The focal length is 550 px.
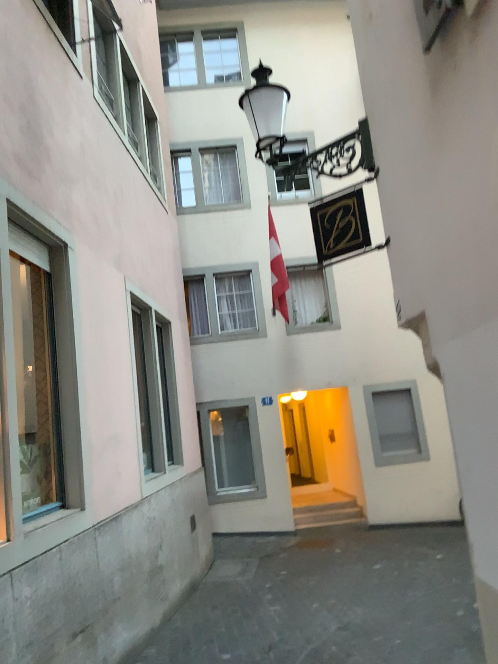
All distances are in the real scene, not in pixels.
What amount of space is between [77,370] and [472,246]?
303 cm

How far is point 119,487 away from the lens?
4.88 metres

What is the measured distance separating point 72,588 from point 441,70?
376cm

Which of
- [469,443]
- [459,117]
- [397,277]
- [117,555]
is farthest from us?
[117,555]

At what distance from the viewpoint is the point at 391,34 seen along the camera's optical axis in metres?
3.58

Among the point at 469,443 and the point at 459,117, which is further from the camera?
the point at 469,443

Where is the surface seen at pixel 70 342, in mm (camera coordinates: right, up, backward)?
(-1383, -136, -4289)

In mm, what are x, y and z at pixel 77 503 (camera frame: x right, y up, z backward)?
(-1278, -1340, -4145)

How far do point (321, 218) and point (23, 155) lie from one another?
7.71 feet

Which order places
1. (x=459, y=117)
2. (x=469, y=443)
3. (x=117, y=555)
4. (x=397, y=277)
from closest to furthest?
1. (x=459, y=117)
2. (x=469, y=443)
3. (x=397, y=277)
4. (x=117, y=555)

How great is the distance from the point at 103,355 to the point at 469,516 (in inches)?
126

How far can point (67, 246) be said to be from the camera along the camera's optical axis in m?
4.34

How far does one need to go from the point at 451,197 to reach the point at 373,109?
5.25 feet

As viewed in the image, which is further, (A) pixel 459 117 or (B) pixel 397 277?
(B) pixel 397 277

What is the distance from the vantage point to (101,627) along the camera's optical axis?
13.3 ft

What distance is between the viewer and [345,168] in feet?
14.9

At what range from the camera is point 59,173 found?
4.39 meters

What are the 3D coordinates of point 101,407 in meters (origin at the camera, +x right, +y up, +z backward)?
(-1.25, -0.70, -4.69)

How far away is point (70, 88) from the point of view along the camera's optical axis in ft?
16.2

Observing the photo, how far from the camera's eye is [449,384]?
3.07m

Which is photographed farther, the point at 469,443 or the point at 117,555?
the point at 117,555

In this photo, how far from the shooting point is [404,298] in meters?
3.66

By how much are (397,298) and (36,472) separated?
2.67 metres
